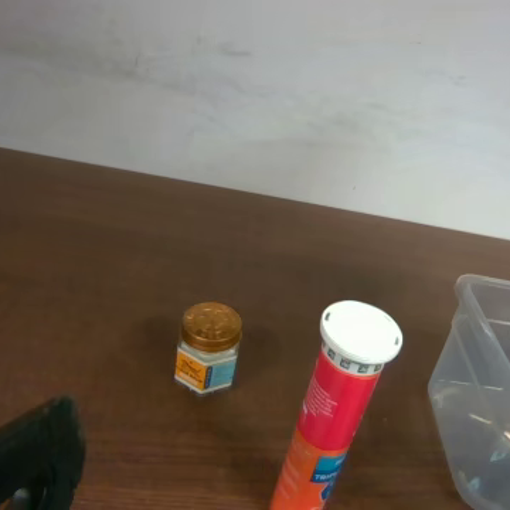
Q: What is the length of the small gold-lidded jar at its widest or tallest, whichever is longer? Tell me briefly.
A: Looks like 6.1 cm.
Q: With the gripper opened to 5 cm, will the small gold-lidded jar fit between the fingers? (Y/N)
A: Y.
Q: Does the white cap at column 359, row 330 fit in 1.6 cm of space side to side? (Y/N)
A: N.
